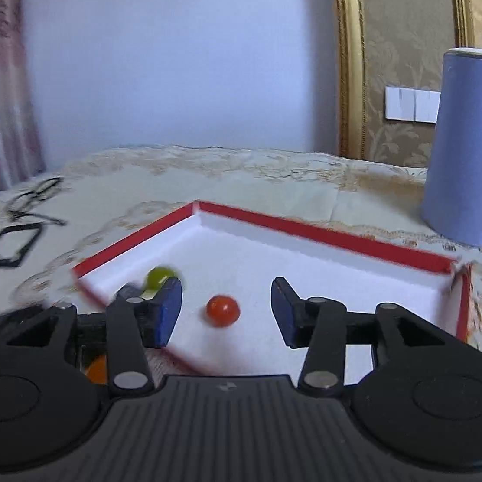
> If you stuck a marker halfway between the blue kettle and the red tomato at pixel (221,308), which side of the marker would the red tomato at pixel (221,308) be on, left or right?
Left.
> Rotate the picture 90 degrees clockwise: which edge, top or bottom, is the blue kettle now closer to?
Bottom.
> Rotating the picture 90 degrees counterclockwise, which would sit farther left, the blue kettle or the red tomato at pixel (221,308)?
The blue kettle.
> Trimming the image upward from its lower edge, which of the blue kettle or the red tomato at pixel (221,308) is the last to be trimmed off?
The blue kettle.
